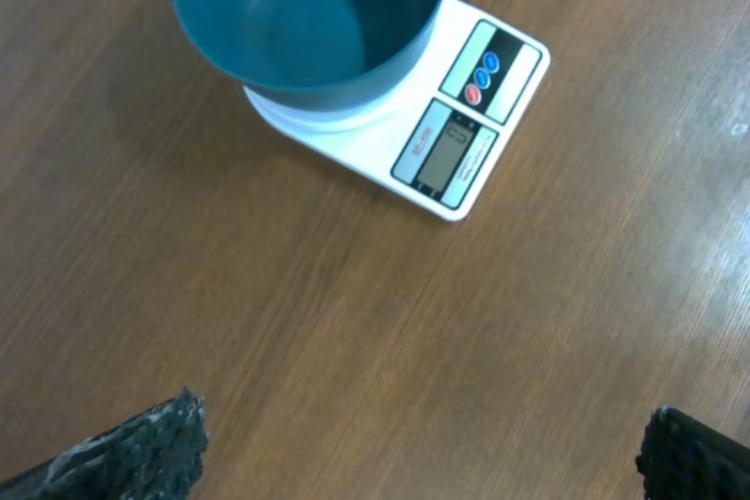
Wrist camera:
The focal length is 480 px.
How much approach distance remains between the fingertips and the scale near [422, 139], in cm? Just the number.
27.5
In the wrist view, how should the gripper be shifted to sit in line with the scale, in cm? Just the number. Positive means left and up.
(+0.7, +0.1)
